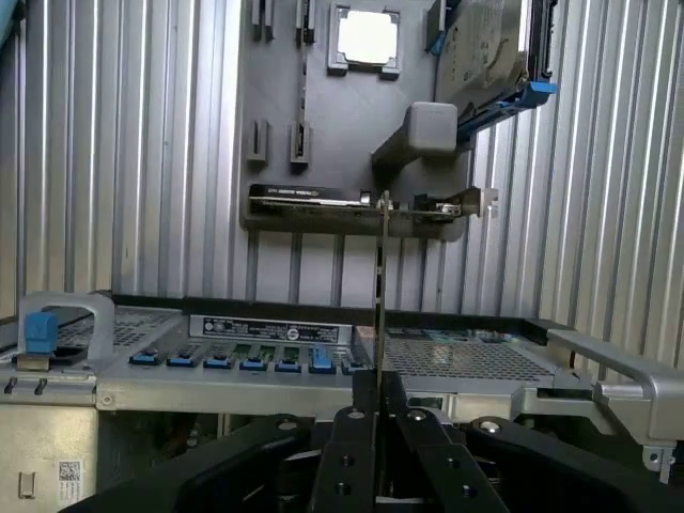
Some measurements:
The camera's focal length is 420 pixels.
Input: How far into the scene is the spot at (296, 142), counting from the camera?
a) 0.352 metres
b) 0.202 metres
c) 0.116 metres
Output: a)
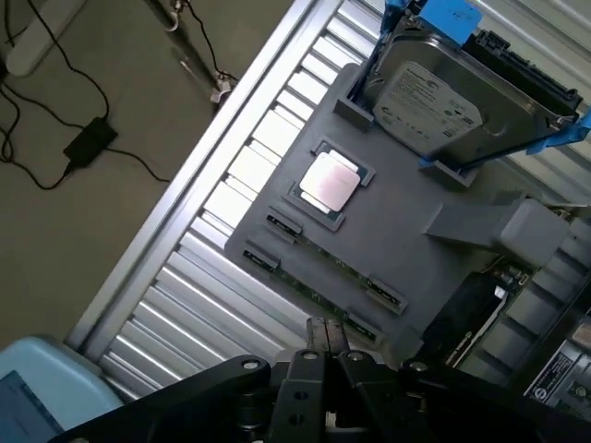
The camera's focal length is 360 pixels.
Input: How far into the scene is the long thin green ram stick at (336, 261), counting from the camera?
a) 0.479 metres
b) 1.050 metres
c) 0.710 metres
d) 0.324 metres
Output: d)
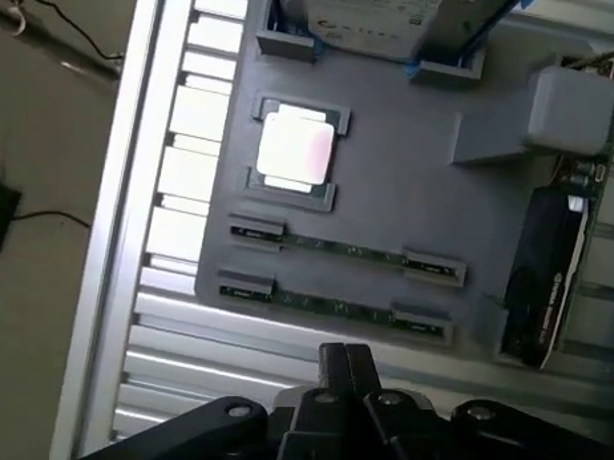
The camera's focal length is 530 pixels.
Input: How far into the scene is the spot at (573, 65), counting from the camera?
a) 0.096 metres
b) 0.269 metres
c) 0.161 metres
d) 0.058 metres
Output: b)
